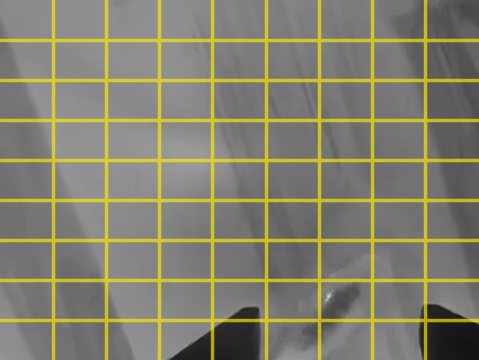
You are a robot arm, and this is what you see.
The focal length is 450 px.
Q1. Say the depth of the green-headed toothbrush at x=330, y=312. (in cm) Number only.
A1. 12

